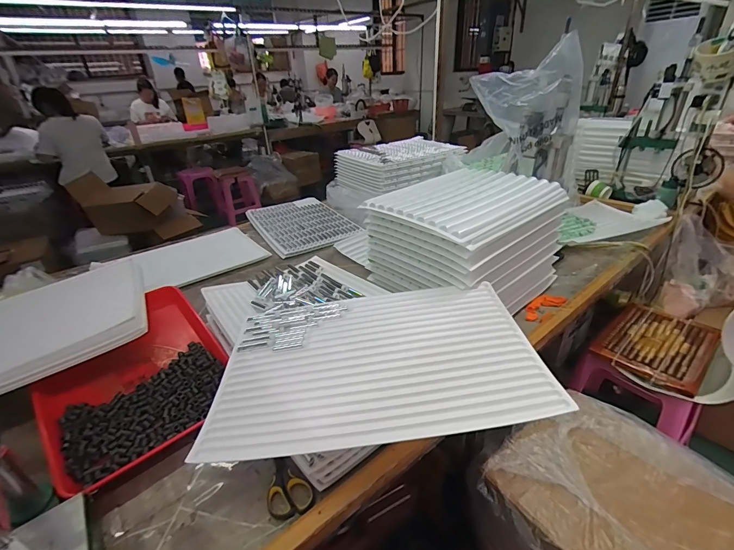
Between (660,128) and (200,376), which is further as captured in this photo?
(660,128)

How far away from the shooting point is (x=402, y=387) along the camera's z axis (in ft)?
1.77

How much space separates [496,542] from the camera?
0.88 meters

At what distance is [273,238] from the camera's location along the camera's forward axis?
1.37 meters

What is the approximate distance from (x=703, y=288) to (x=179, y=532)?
1.94 m

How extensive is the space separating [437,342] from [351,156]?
1111mm

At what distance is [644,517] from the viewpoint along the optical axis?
679 millimetres

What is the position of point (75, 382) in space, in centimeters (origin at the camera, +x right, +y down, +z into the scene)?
(-55.0, 20.2, 67.3)

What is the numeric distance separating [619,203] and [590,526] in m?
1.35

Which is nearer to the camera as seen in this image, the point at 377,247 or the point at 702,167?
the point at 377,247

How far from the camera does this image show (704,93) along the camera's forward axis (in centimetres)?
117.3

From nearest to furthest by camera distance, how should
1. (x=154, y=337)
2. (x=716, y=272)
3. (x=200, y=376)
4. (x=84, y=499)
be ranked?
1. (x=84, y=499)
2. (x=200, y=376)
3. (x=154, y=337)
4. (x=716, y=272)

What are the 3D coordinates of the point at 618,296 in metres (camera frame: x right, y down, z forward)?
(1.089, 0.093, 1.546)

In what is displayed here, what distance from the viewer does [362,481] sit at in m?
0.53

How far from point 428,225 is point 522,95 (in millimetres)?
475

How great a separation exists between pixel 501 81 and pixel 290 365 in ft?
2.74

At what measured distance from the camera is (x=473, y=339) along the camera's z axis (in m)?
0.60

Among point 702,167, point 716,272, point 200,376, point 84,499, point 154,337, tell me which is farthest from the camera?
point 716,272

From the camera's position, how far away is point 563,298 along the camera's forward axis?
3.056 ft

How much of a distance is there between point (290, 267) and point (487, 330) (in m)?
0.54

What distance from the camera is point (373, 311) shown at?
0.70 meters

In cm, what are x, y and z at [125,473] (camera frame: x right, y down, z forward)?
(-38.1, 31.4, 56.4)
